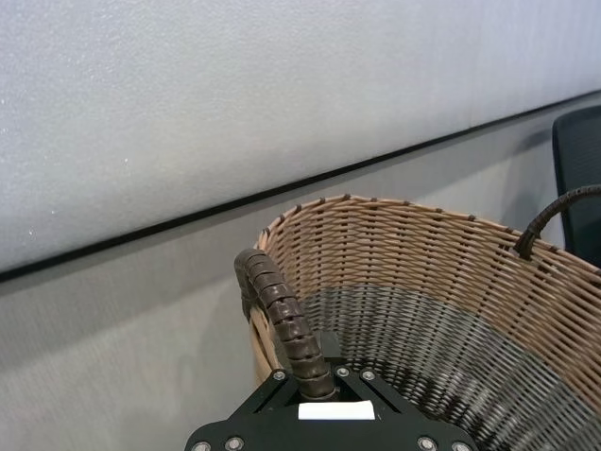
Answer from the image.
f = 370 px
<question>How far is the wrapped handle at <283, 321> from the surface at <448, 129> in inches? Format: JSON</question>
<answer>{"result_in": 30.2}</answer>
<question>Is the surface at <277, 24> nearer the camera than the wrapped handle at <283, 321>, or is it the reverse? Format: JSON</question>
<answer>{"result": "wrapped handle at <283, 321>"}</answer>
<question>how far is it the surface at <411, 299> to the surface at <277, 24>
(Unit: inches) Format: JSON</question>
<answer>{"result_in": 15.0}</answer>
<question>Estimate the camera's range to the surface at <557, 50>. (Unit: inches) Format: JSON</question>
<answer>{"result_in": 38.0}</answer>
